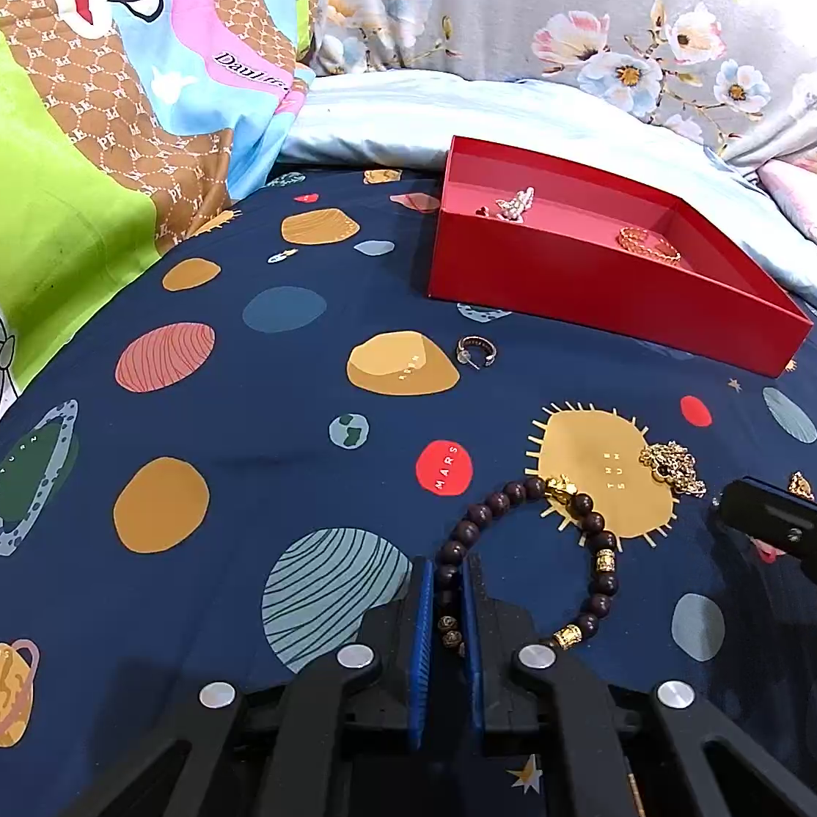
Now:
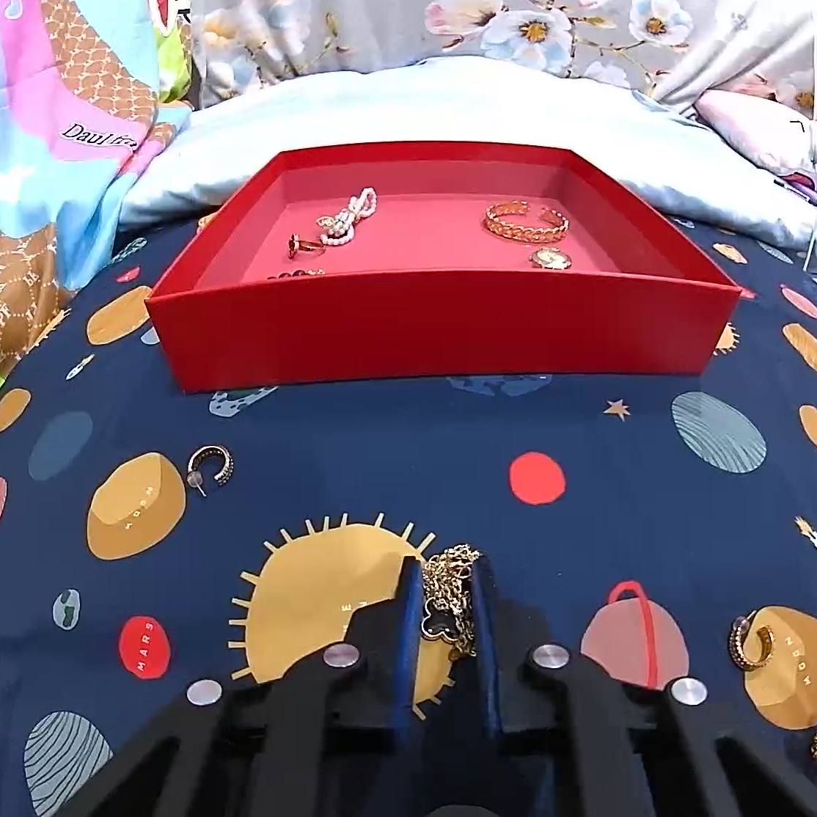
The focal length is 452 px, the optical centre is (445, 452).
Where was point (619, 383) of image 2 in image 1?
[731, 370]
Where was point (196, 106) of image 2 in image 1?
[305, 73]
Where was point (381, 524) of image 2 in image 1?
[616, 414]
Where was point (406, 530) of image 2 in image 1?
[632, 420]
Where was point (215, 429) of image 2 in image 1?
[471, 328]
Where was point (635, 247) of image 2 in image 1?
[733, 284]
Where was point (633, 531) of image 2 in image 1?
[752, 454]
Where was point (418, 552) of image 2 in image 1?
[642, 434]
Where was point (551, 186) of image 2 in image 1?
[660, 223]
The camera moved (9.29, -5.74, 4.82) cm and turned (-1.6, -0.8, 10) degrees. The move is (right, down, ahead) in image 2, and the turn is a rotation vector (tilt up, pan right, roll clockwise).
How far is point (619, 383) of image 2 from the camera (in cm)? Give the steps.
Match in image 1: (731, 370)
Lens distortion: too large to triangulate
Depth by eye ≈ 18.3 cm
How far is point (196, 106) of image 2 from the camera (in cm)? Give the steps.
Match in image 1: (305, 73)
Lens distortion: too large to triangulate
Depth by eye ≈ 67.0 cm
